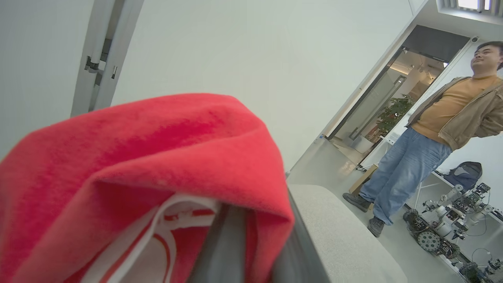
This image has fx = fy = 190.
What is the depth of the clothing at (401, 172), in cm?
177.6
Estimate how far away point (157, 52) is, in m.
0.509
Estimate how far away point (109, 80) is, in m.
0.500
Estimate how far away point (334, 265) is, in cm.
50.5
